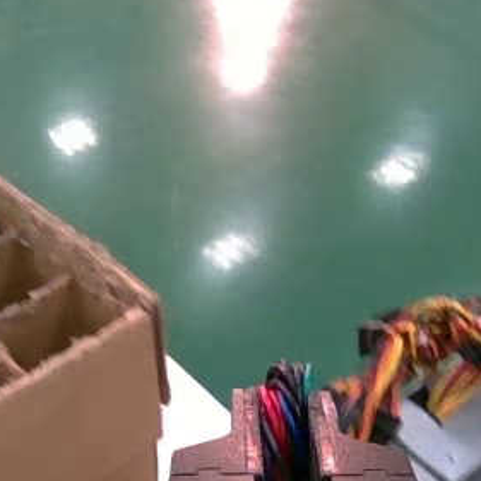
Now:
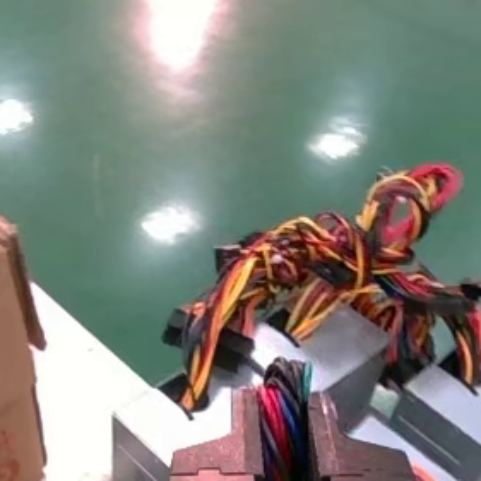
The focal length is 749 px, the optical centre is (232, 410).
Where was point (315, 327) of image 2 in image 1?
[458, 407]
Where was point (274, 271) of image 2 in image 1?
[419, 352]
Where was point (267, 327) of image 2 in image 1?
[410, 404]
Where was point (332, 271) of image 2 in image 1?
[479, 354]
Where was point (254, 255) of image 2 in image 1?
[400, 336]
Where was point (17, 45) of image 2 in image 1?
[98, 79]
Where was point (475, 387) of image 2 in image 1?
out of view
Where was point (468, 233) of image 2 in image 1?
out of view
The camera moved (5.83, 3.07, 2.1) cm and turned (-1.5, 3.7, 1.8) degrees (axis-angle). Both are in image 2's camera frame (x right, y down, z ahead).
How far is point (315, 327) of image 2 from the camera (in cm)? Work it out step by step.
Same point in image 1: (458, 407)
Lens distortion: small
With the camera's turn undone = (458, 407) rotated by (1.5, -3.7, -1.8) degrees = (406, 381)
Shift in x = 406 - 315 = 91 px
Pixels from centre = 406 - 232 = 174 px
Depth = (focal length * move right - pixels from centre * move ahead) / shift = (749 * 5.83 - 174 * 2.1) / 91 = (4366.67 - 365.4) / 91 = 4001.27 / 91 = 44.0 cm
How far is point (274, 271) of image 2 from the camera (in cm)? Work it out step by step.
Same point in image 1: (419, 352)
Lens distortion: small
With the camera's turn undone = (419, 352) rotated by (1.5, -3.7, -1.8) degrees = (367, 328)
Shift in x = 367 - 274 = 93 px
Pixels from centre = 367 - 232 = 135 px
Depth = (focal length * move right - pixels from centre * move ahead) / shift = (749 * 5.83 - 135 * 2.1) / 93 = (4366.67 - 283.5) / 93 = 4083.17 / 93 = 43.9 cm
